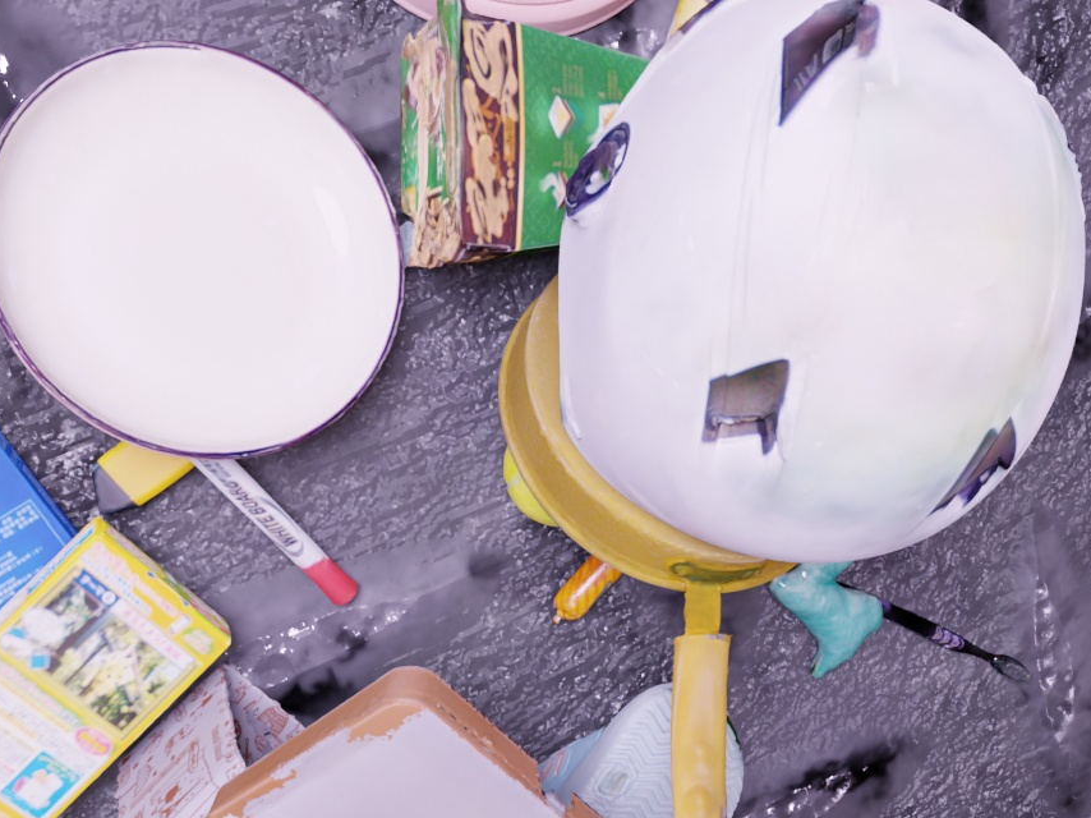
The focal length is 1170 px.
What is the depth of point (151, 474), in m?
0.590
